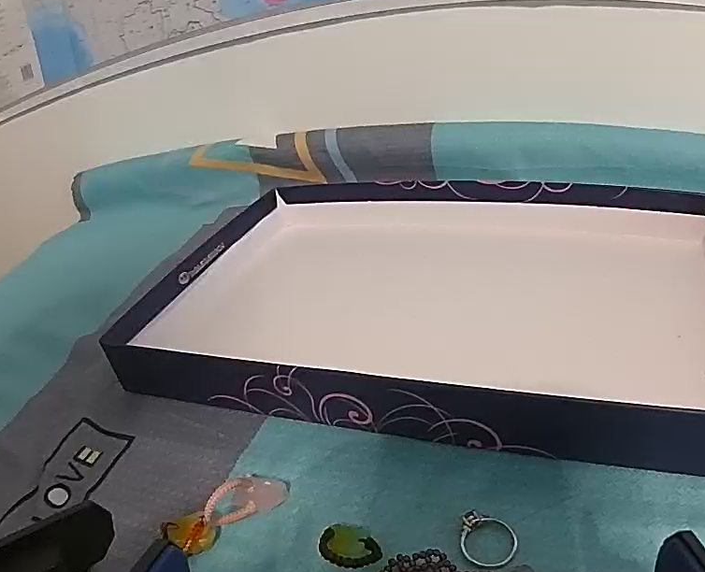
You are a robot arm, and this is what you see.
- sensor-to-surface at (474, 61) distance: 39.9 cm.
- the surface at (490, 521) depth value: 17.3 cm.
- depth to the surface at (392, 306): 29.7 cm.
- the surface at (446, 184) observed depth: 35.6 cm.
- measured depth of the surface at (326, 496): 19.9 cm.
